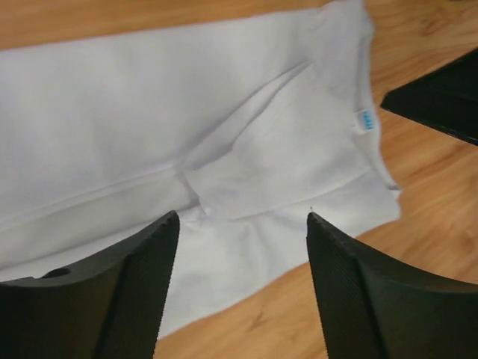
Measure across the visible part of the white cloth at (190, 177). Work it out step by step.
True span ≈ 24.5 cm
Opposite edges: (168, 29), (211, 313)
Span in pixels = √((211 - 168)² + (313 - 29)²) = 287 px
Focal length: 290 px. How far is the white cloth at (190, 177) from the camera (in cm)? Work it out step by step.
Depth = focal length · true span / span in pixels = 290 · 24.5 / 287 = 24.8 cm
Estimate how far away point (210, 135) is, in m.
0.252
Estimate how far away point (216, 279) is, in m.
0.264
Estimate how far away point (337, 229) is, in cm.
12.0
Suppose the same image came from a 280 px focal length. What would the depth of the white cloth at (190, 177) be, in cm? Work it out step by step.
Depth = focal length · true span / span in pixels = 280 · 24.5 / 287 = 23.9 cm
